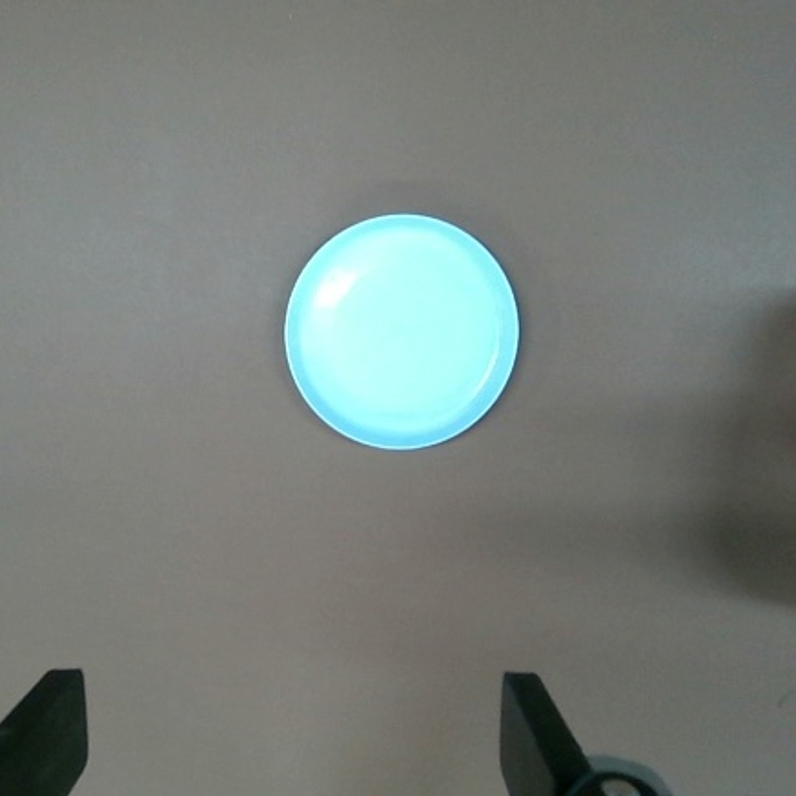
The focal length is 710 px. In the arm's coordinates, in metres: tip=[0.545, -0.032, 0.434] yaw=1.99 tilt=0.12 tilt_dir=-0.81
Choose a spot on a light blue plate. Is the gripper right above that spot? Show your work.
Light blue plate: pixel (401, 314)
Going straight down, the gripper lands at: (382, 452)
Gap right in the picture: about 0.017 m
Gap up in the picture: about 0.114 m
Picture right, in the arm's axes = (cos(yaw), sin(yaw)) = (cos(1.99), sin(1.99)) = (-0.407, 0.913)
Picture up, in the arm's axes = (-sin(yaw), cos(yaw)) = (-0.913, -0.407)
Move = gap right * picture right + gap up * picture up = 0.017 * (-0.407, 0.913) + 0.114 * (-0.913, -0.407) = (-0.111, -0.031) m
New position = tip + move = (0.545, -0.032) + (-0.111, -0.031) = (0.434, -0.063) m
Distance to move = sqrt((-0.111)^2 + (-0.031)^2) = 0.115 m
Lined up (within 0.02 m)? 0.115 >= 0.02, so no
